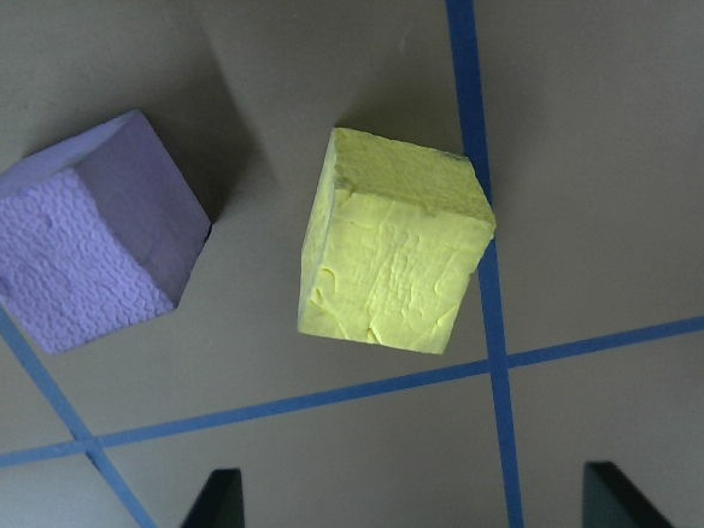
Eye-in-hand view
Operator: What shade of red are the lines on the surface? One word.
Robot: Blue
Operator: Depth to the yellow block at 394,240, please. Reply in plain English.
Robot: The estimated depth of the yellow block at 394,240 from the camera is 18.8 centimeters.
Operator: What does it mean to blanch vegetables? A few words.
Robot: Boil briefly, then chill quickly
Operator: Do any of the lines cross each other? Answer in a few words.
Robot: Yes, they do cross.
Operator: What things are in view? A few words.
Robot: Two foam-like blocks, lined surface, dark gripper tips
